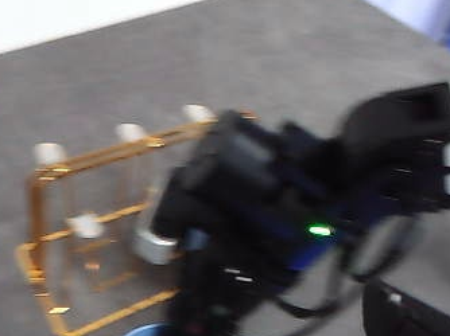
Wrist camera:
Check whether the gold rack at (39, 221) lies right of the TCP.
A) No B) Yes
A) No

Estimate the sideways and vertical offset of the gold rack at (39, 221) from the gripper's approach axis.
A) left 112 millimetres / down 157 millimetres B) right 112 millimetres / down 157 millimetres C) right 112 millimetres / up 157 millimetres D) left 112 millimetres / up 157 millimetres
A) left 112 millimetres / down 157 millimetres

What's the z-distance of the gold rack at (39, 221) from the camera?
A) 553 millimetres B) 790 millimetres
A) 553 millimetres

